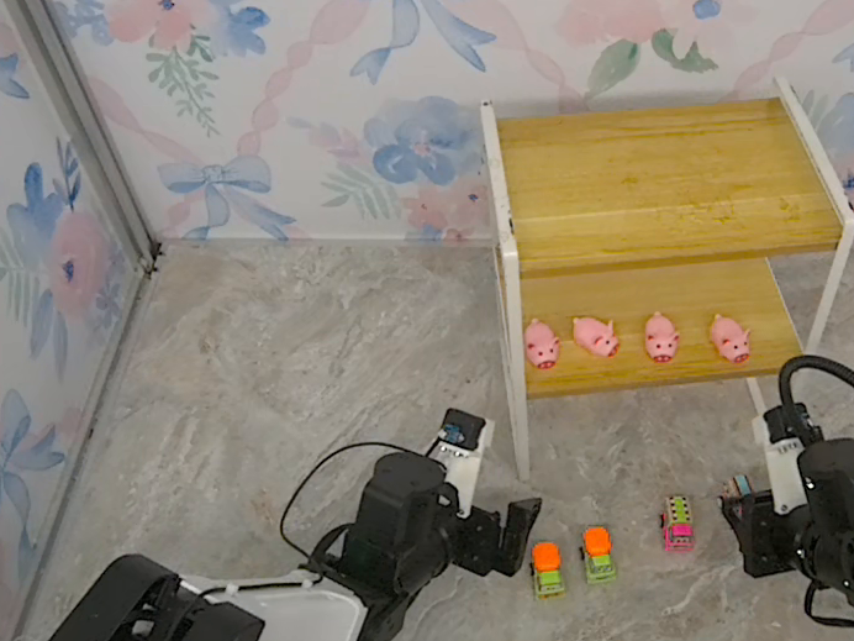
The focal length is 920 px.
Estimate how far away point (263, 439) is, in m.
1.043
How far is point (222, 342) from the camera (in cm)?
112.9
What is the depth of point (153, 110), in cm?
109.7
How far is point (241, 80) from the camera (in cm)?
107.1
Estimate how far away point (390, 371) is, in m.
1.102
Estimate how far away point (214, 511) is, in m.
0.985
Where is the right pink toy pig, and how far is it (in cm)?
(729, 339), 89.8 cm
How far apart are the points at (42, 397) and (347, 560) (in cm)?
47.1
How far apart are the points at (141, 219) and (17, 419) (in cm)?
34.0
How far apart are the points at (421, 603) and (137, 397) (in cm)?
43.5
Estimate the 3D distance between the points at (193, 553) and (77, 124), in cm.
51.6
